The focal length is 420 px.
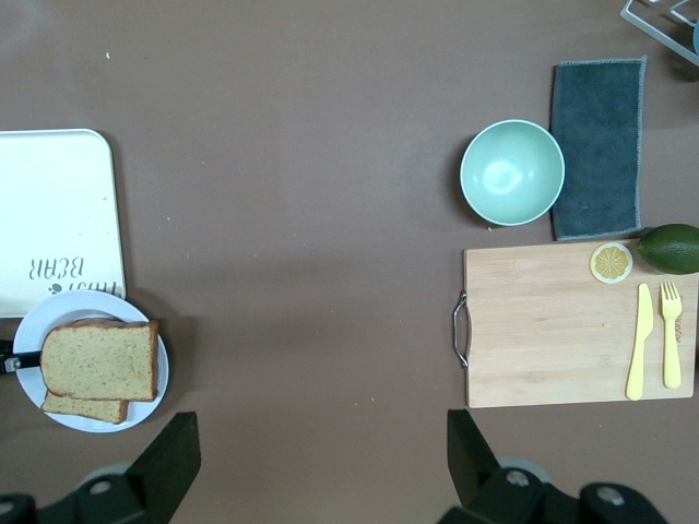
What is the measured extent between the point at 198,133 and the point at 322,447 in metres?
0.498

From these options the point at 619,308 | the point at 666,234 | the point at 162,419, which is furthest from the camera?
the point at 162,419

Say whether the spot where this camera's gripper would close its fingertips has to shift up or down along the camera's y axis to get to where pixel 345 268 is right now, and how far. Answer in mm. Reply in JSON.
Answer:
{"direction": "up", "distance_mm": 54}

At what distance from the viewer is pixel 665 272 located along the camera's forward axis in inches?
21.82

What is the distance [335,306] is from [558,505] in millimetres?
523

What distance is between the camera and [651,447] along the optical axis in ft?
2.082

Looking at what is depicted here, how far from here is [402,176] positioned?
0.592m

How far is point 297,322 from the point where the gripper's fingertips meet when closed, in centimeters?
46.4

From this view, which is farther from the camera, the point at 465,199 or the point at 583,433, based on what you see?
the point at 583,433

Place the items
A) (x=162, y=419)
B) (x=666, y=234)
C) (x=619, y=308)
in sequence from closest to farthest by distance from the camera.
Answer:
(x=666, y=234) → (x=619, y=308) → (x=162, y=419)

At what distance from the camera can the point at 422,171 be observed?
591mm

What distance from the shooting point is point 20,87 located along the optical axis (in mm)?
585

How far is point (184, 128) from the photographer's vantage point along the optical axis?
0.588m

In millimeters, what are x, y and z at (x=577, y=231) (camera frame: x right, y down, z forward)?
(318, -45, 594)

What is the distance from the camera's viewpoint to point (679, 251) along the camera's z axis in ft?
1.733

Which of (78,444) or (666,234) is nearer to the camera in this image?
(666,234)

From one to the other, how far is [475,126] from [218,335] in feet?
1.560

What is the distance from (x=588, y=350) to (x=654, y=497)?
26.5cm

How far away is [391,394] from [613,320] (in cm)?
33.8

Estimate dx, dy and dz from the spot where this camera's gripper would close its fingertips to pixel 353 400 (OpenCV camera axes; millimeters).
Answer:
(13, 146, 472)

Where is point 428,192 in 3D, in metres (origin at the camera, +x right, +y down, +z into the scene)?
(0.108, -0.100, 0.594)

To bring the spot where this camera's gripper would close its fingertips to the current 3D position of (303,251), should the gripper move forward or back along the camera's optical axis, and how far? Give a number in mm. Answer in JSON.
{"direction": "forward", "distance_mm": 444}

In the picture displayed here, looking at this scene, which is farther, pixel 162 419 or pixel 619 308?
pixel 162 419

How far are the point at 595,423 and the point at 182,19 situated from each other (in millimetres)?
830

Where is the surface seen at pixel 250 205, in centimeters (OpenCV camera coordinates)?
(-14.4, -8.2, 60.0)

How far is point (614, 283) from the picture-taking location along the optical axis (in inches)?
23.38

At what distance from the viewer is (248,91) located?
58.0 centimetres
